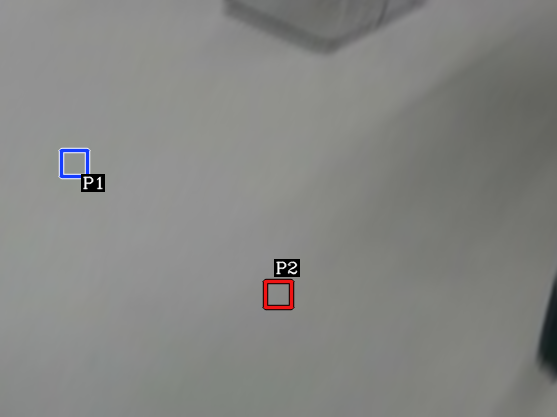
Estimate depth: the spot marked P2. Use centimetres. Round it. 19 centimetres
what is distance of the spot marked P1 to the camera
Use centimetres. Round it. 22 centimetres
